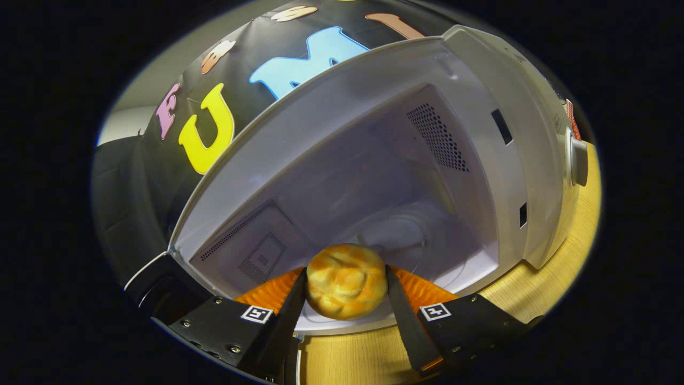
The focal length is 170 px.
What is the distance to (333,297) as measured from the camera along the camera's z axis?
0.338 feet

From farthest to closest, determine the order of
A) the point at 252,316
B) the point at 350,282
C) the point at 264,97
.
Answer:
the point at 264,97
the point at 350,282
the point at 252,316

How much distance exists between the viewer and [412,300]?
0.263ft

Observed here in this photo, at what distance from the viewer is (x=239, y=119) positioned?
38.5cm

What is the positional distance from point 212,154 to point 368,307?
0.595 meters

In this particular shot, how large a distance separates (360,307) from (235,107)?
593 mm

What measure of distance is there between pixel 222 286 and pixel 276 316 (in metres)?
0.128

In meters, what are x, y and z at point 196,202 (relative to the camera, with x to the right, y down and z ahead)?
(-0.102, 0.002, 0.086)

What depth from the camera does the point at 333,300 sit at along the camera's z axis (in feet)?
0.336

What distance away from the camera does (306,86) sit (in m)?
0.060

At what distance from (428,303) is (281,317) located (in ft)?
0.262

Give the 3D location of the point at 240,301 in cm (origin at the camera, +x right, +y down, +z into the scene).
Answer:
(-6.3, 6.9, 7.2)

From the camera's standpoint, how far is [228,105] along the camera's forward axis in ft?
1.211

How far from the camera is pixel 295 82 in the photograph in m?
0.346

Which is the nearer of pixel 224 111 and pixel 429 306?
pixel 429 306

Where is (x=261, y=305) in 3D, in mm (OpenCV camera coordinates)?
(-48, 69, 73)

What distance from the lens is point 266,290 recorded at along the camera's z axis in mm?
91

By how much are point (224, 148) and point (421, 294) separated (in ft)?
1.904

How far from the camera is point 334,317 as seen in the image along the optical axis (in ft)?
0.328

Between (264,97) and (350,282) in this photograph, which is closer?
(350,282)

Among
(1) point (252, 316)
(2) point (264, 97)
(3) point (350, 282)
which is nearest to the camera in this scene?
(1) point (252, 316)

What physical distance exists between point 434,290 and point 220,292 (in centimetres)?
20.2
